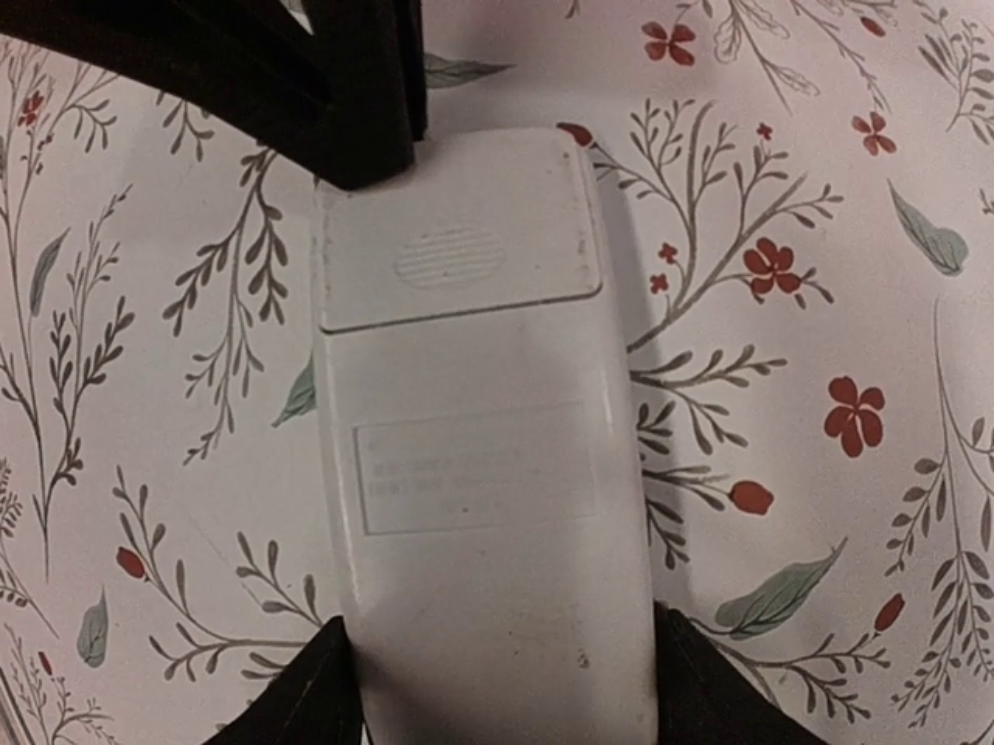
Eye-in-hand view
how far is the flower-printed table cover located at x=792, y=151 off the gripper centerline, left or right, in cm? right: 6.4 cm
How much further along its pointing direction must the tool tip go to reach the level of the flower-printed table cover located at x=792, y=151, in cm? 4.7 cm
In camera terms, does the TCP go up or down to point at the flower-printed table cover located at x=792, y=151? up
